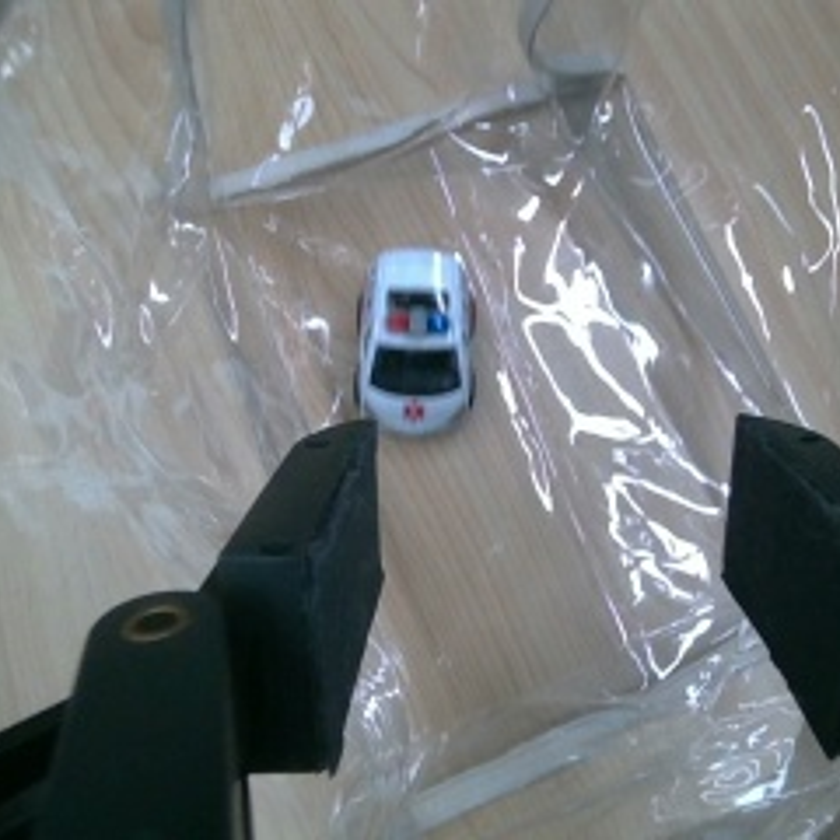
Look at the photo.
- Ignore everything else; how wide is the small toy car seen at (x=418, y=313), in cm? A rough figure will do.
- approximately 4 centimetres
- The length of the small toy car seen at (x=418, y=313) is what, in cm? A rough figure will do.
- approximately 7 centimetres
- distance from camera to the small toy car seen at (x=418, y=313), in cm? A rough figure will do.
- approximately 27 centimetres
